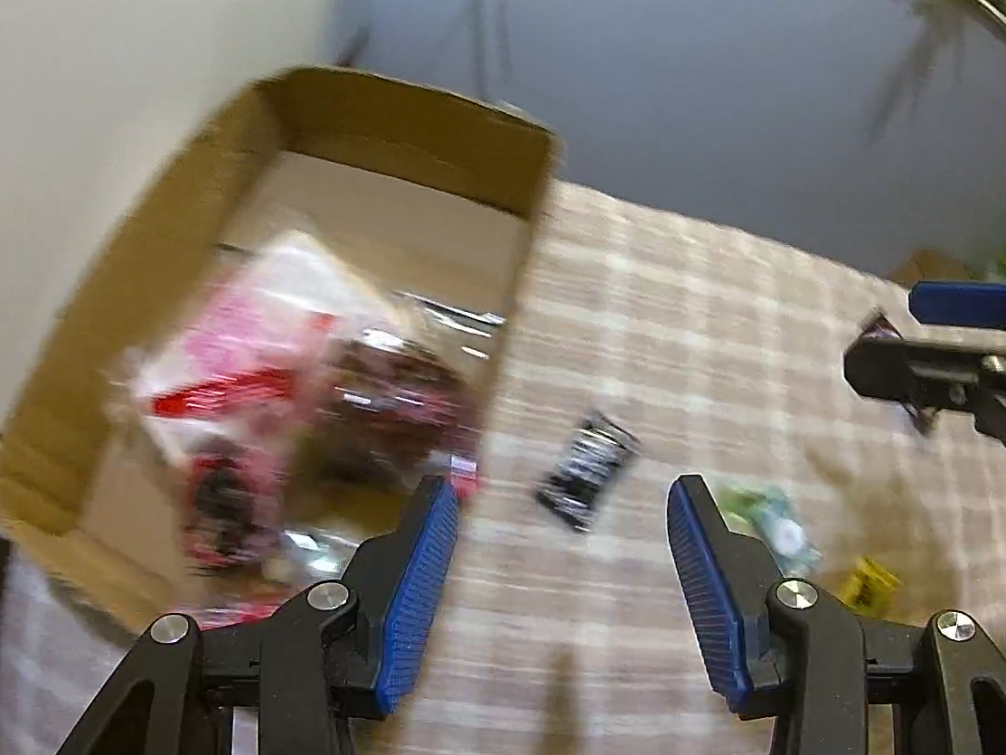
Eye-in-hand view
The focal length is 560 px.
The black-and-white wrapper at (x=587, y=468) appears at a camera distance of 23.4 cm.
For the black-and-white wrapper at (x=587, y=468), the width is 2.6 cm.
The z-distance from the camera to the brown cardboard box at (x=149, y=279) is 19.7 cm.
